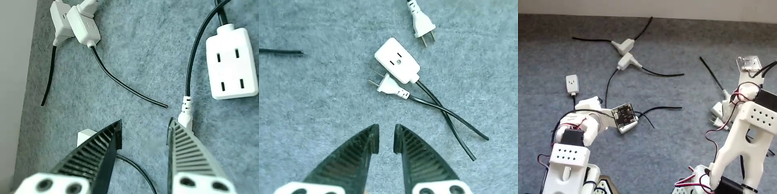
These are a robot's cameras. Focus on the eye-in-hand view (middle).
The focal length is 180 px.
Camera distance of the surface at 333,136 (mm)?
It's roughly 233 millimeters from the lens.
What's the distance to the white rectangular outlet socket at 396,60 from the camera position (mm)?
The depth is 202 millimeters.
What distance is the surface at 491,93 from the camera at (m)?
Depth: 0.242 meters.
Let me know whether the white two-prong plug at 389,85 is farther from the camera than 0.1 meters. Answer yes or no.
Yes
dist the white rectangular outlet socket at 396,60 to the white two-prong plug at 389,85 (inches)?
1.2 inches
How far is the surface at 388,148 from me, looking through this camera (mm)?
It's roughly 243 millimeters from the lens.
